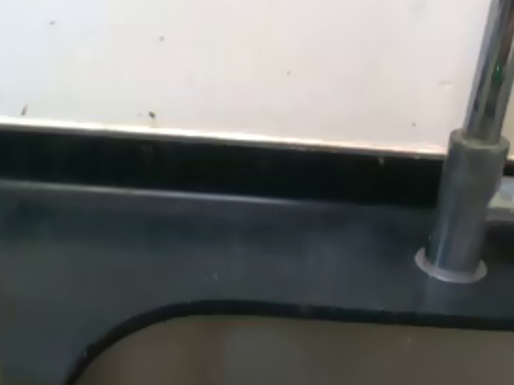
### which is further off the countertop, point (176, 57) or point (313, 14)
Point (313, 14)

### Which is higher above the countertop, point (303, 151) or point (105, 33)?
Point (105, 33)

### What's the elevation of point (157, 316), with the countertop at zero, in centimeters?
About 0.0 centimeters

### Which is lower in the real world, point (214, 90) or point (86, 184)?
Point (86, 184)

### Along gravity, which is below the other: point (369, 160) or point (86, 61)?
Point (369, 160)

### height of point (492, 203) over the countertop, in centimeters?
About 5.2 centimeters

